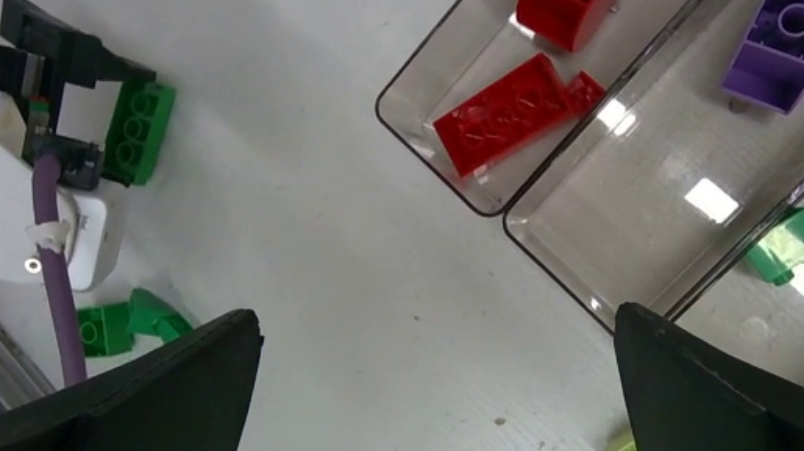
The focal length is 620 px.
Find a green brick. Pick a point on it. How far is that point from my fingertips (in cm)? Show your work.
Where the fingertips would meet: at (435, 319), depth ≈ 14.9 cm
Green brick: at (144, 106), depth ≈ 37.6 cm
Forward = object depth − fingertip depth = 37.6 − 14.9 = 22.7 cm
Right of the fingertips ≈ -18.7 cm
Down from the fingertips ≈ -10.1 cm
Distance = √(forward² + right² + down²) = √(22.7² + (-18.7)² + (-10.1)²) = 31.1 cm
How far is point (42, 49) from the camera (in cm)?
26.2
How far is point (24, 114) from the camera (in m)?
0.245
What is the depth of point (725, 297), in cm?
29.5
